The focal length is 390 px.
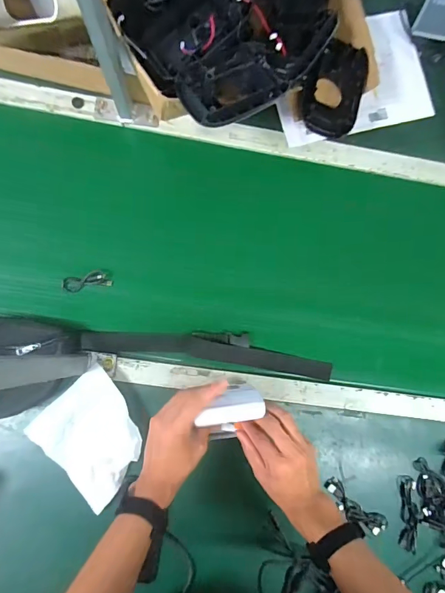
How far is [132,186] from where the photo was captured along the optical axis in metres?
0.81

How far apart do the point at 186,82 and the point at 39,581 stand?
0.76 m

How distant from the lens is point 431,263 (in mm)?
1017

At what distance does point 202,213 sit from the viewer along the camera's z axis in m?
0.87

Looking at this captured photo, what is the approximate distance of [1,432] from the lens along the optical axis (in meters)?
0.63

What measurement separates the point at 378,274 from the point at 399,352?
0.744 feet

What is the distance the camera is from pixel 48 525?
60.2 centimetres

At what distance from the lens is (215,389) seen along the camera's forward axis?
49.1cm

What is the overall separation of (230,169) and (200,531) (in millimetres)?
706

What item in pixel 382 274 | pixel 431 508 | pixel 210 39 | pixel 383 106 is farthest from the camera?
pixel 382 274

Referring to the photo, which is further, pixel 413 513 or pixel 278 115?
pixel 278 115

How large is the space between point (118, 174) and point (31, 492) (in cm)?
58.6

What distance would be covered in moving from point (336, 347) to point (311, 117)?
635 mm

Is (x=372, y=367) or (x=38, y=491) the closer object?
(x=38, y=491)

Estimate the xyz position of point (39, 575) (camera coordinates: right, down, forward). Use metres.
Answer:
(-0.279, 0.428, 0.587)

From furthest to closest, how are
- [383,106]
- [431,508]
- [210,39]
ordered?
[383,106] > [431,508] > [210,39]

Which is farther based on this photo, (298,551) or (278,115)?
(278,115)

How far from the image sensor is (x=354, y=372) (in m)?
1.10

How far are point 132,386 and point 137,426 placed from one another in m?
0.06

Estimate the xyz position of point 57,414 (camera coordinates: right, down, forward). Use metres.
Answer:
(-0.262, 0.190, 0.624)

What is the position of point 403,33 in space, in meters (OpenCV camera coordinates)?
(0.340, -0.488, 0.756)

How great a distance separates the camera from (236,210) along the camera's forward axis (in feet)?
2.90

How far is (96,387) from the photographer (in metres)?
0.63
